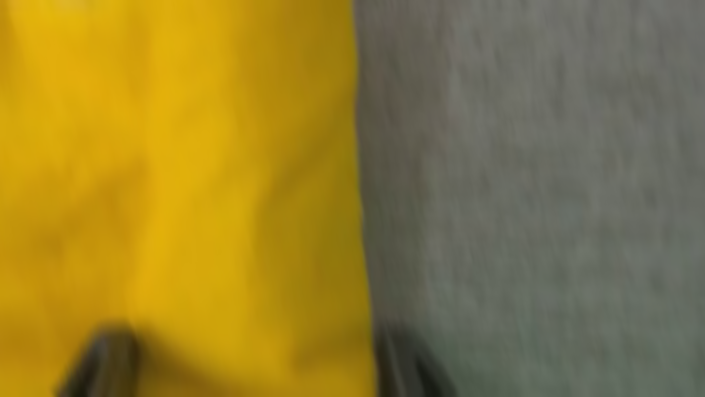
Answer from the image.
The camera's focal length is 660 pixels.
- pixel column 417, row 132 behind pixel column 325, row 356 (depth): 21 mm
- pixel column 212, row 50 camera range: 95 mm
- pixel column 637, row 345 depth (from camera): 104 mm
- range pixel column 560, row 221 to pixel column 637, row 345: 22 mm
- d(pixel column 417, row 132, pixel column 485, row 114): 11 mm
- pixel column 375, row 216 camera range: 114 mm
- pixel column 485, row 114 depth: 115 mm
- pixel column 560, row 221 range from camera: 109 mm
